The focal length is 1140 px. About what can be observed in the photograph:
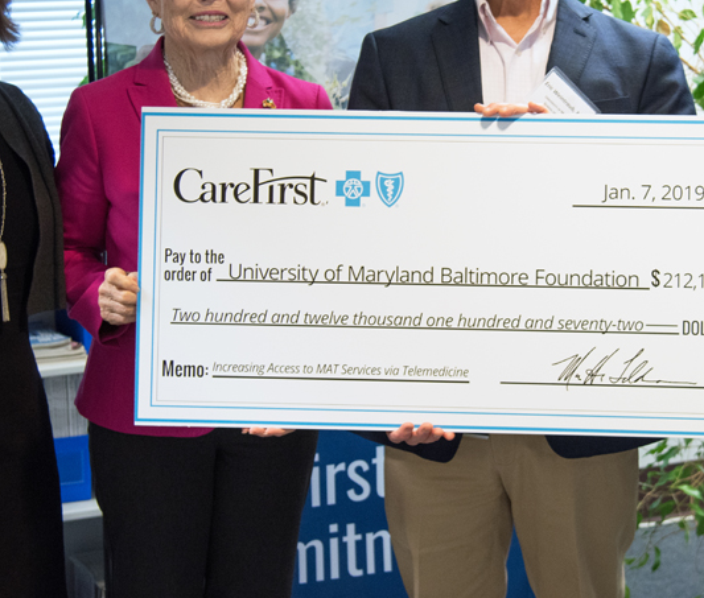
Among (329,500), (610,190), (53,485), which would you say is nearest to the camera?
(610,190)

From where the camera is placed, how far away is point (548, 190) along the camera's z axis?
165 centimetres

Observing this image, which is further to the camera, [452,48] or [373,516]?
[373,516]

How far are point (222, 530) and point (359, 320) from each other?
487mm

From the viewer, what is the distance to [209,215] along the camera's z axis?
1696 mm

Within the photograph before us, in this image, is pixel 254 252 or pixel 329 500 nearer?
pixel 254 252

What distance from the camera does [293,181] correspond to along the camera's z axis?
1.69 meters

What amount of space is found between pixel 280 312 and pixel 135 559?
521 mm

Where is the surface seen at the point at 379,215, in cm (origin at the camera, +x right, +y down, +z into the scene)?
(4, -12, 168)

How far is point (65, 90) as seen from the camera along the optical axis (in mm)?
3867

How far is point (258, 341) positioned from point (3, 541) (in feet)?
1.93

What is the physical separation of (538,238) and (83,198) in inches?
29.8

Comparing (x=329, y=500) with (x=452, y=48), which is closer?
(x=452, y=48)

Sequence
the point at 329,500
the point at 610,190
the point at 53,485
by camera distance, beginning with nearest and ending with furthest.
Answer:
1. the point at 610,190
2. the point at 53,485
3. the point at 329,500

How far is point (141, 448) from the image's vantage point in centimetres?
187

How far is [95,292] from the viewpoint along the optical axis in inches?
71.7

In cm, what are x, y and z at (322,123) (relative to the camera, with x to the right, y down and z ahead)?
(-4, -26, 167)

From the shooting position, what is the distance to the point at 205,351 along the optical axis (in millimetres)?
1717

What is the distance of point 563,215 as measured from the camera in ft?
5.42

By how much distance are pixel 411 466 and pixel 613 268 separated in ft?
1.71

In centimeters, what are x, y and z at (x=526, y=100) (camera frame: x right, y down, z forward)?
(29, -33, 185)

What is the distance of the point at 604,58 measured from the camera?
6.02 feet

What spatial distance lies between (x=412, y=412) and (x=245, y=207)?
392 millimetres
